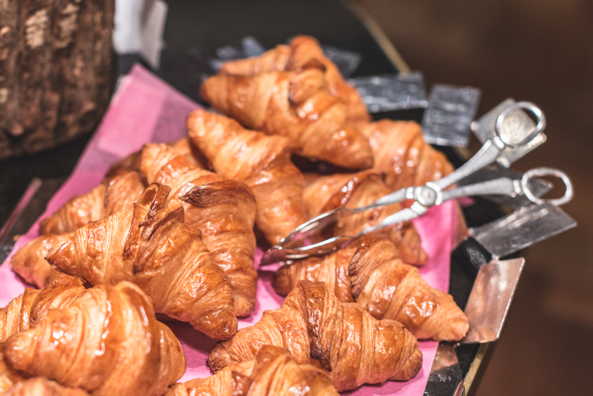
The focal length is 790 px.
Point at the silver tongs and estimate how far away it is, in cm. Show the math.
Location: (426, 194)
Opposite edges: (263, 258), (545, 125)
Span in pixels = sqrt((545 - 263)**2 + (258 - 125)**2) = 312 px
Physical span ~ 21.7 cm
Distance = focal length * physical span / span in pixels = 790 * 21.7 / 312 = 54.9 cm
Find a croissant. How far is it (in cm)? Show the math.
Location: (327, 340)
Opposite edges: (217, 343), (421, 354)
Span in pixels = sqrt((421 - 217)**2 + (354 - 343)**2) = 204 px
Physical span ~ 11.9 cm
Distance = focal length * physical span / span in pixels = 790 * 11.9 / 204 = 46.1 cm
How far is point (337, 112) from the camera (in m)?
0.56
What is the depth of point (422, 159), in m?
0.60
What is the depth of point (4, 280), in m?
0.50
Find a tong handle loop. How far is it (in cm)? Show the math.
Location: (530, 135)
Opposite edges: (497, 136), (541, 111)
Span in pixels = sqrt((541 - 497)**2 + (136 - 111)**2) = 51 px
Physical span ~ 3.6 cm
Distance = focal length * physical span / span in pixels = 790 * 3.6 / 51 = 55.8 cm
